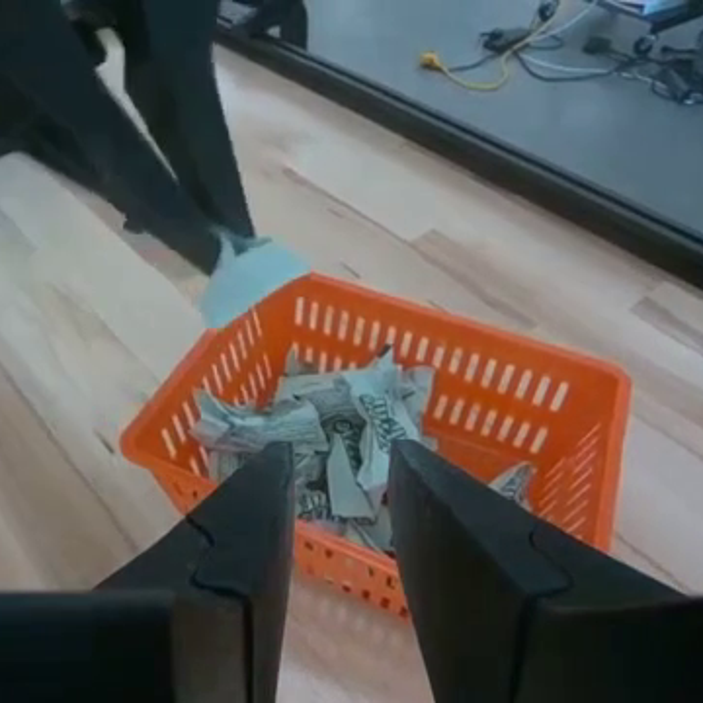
1. By how much should the gripper move forward to bring its tips level with the orange tray near (528, 401)? A rough figure will do.
approximately 5 in
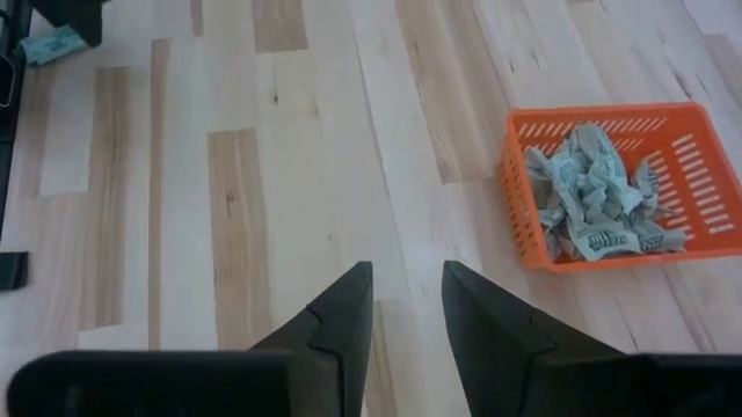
2. By how much should the gripper move forward to bring its tips level with the orange bin near (661, 132)? A rough figure will do.
approximately 8 in
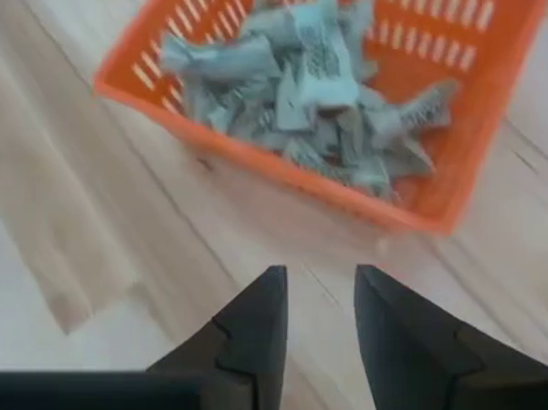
3. By how much should the gripper move forward to bring its tips level with the orange tray near (459, 8)? A rough figure will do.
approximately 4 in
